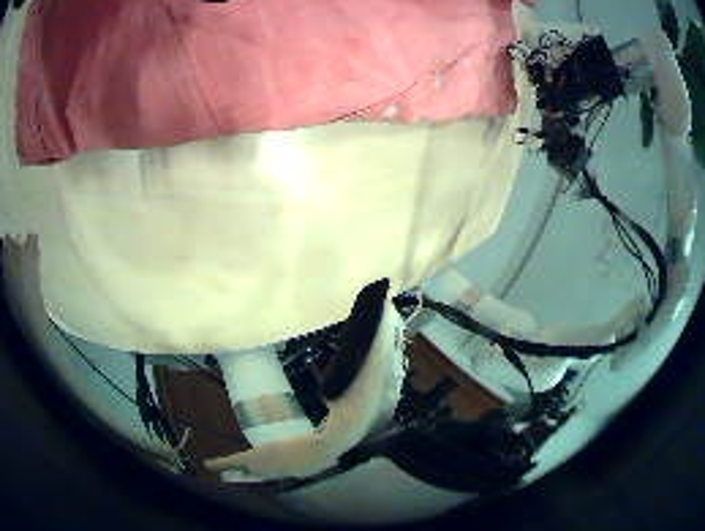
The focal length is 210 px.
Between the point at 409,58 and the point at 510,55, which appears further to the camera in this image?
the point at 510,55

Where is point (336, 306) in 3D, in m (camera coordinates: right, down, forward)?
(-0.024, 0.062, 0.333)

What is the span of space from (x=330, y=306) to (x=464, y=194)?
30.2cm

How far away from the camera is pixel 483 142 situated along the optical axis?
295mm

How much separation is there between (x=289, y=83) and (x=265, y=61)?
0.063ft

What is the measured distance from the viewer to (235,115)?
0.079 m

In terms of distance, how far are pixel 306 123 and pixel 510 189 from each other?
72.5cm

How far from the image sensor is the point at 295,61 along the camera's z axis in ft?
0.231

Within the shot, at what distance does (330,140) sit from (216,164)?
0.311 ft

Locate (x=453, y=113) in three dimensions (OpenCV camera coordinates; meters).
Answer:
(0.124, -0.161, 0.178)

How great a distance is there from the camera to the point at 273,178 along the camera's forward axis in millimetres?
149

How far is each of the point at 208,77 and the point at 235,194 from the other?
9.3cm

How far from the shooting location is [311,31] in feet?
0.197

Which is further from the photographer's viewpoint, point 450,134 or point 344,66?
point 450,134

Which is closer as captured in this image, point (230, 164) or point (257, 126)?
point (257, 126)

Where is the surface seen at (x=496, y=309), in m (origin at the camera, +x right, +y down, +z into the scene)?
(0.310, 0.133, 0.440)

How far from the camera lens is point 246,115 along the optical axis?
0.081 m

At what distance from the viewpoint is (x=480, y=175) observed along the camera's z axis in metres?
0.355

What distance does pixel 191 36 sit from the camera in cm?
3.7

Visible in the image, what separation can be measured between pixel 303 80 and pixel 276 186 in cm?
9.1

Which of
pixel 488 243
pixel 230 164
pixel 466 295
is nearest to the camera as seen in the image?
pixel 230 164

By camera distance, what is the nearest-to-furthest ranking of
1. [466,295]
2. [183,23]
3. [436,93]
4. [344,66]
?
[183,23] → [344,66] → [436,93] → [466,295]

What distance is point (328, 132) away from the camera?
0.143 metres
